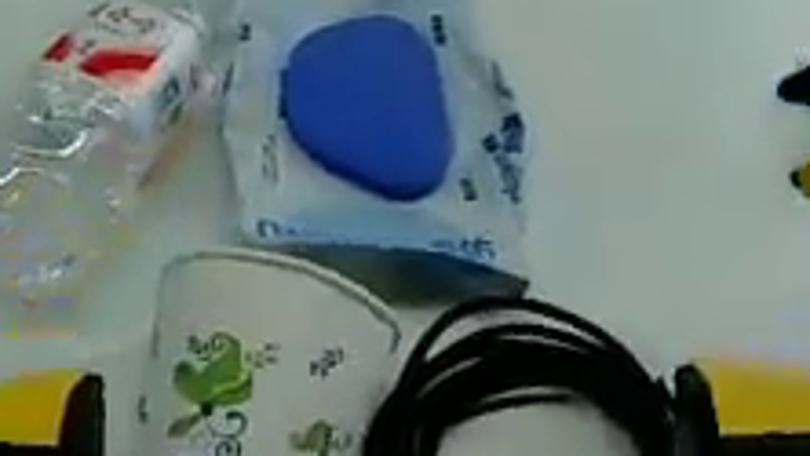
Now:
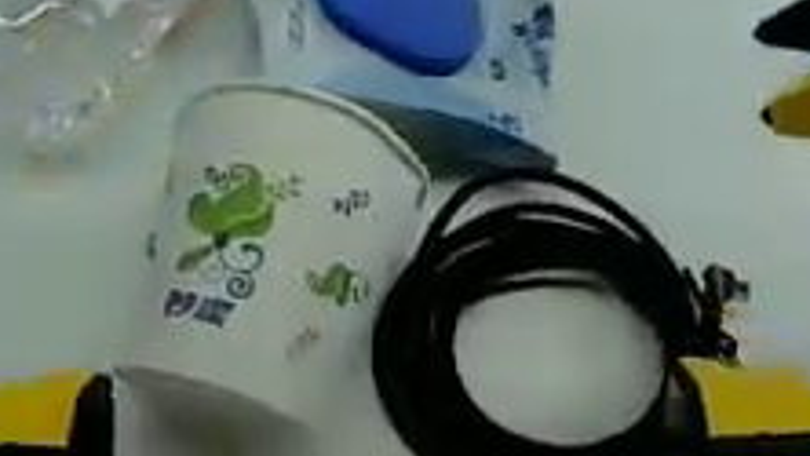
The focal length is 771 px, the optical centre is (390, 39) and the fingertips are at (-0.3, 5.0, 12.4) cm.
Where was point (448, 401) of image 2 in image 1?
out of view
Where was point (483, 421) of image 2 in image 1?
out of view
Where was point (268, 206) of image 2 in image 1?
[248, 374]
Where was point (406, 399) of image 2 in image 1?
out of view
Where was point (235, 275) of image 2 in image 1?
[222, 440]
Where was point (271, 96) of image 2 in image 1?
[247, 264]
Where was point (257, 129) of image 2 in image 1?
[234, 297]
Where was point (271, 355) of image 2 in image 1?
out of view
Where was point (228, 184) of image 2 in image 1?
[209, 354]
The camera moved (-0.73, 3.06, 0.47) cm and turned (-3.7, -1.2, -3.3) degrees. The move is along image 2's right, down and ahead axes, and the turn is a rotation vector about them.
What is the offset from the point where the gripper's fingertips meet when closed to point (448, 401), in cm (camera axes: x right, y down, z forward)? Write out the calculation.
Same point in image 1: out of view, so can't triangulate
Estimated depth ≈ 20.3 cm
Right of the camera ≈ 1.6 cm
Down from the camera ≈ 10.4 cm
From the fingertips = (right, down, depth) - fingertips = (1.6, 10.4, 20.3) - (-0.3, 5.0, 12.4) = (1.9, 5.4, 7.9) cm
Is that point where the fingertips would close? no
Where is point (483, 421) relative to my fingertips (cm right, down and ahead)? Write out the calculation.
Same point in image 1: out of view, so can't triangulate
Estimated depth ≈ 20.0 cm
Right of the camera ≈ 2.7 cm
Down from the camera ≈ 10.9 cm
From the fingertips = (right, down, depth) - fingertips = (2.7, 10.9, 20.0) - (-0.3, 5.0, 12.4) = (3.0, 5.9, 7.6) cm
Is that point where the fingertips would close? no
